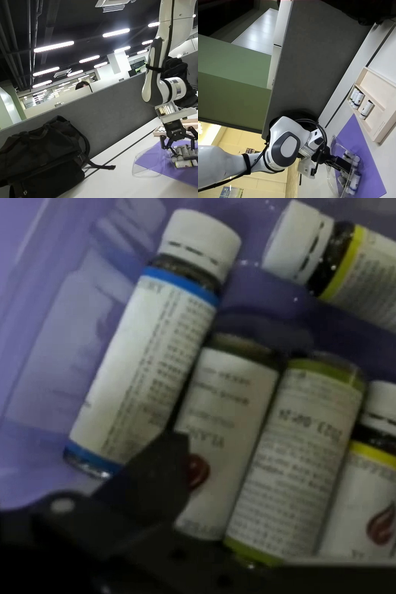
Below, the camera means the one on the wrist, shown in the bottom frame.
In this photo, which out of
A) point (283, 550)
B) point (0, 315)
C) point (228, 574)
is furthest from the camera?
point (0, 315)

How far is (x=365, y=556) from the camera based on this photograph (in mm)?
151

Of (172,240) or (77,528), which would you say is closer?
(77,528)

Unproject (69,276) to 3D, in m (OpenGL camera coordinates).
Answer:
(-0.040, 0.037, -0.173)

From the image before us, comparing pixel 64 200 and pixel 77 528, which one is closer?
pixel 77 528

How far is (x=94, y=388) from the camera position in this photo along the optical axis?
6.08 inches

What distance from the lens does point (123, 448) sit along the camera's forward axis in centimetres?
15.1

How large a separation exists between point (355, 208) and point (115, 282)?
8.0cm

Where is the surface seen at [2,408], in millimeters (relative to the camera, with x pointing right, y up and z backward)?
(-60, -4, -172)

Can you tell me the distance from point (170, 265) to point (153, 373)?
1.19 inches

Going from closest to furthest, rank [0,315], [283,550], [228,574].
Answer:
[228,574], [283,550], [0,315]

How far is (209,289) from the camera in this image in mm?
155

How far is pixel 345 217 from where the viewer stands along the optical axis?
176 mm

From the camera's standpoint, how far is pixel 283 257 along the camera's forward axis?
0.530 ft

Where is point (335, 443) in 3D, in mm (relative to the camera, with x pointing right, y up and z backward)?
(37, -13, -152)

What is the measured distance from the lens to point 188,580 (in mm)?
81

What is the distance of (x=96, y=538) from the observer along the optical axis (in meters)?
0.096

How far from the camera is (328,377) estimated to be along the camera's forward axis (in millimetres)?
151

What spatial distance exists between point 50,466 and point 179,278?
7.0 cm

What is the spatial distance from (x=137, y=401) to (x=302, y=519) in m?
0.054

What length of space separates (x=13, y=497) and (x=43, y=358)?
44 millimetres

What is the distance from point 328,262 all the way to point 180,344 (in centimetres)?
4.9

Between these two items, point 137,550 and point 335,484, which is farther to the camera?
point 335,484
